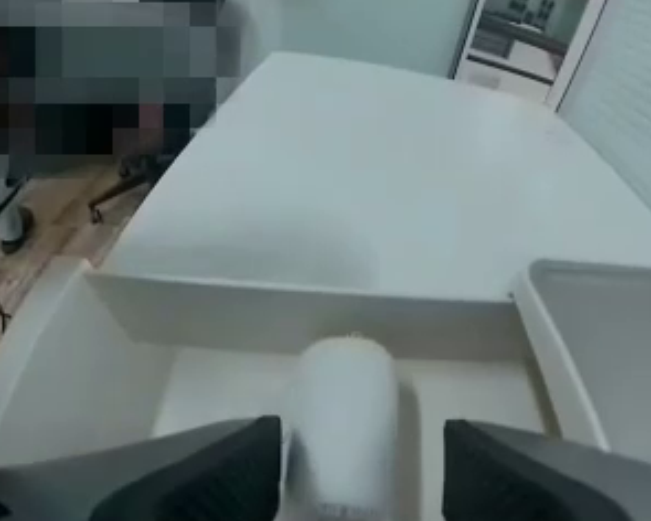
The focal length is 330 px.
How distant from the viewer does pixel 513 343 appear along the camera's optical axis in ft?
0.510

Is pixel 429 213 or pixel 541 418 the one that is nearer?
pixel 541 418

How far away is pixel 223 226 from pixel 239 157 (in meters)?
0.098

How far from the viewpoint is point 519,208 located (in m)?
0.301

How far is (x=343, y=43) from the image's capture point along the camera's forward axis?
4.402ft

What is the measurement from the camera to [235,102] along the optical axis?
1.297 ft

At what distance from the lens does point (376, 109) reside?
1.414 feet

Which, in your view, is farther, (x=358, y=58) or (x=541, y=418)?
(x=358, y=58)

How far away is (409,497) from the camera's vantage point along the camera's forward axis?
12.3 centimetres

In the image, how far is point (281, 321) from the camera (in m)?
0.151

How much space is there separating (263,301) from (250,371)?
0.154 feet

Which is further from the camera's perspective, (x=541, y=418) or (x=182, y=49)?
(x=541, y=418)

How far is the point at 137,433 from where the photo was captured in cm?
13.6

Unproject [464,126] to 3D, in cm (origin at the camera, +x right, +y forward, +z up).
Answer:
(19.7, 43.4, 19.4)

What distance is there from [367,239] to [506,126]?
1.296ft

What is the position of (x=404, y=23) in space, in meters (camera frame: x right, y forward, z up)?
(0.328, 1.246, 1.042)

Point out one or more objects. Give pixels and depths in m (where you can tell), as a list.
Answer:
- small white cylinder (347, 422)
- box floor (206, 389): 0.157 m

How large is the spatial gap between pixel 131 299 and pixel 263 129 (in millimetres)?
262
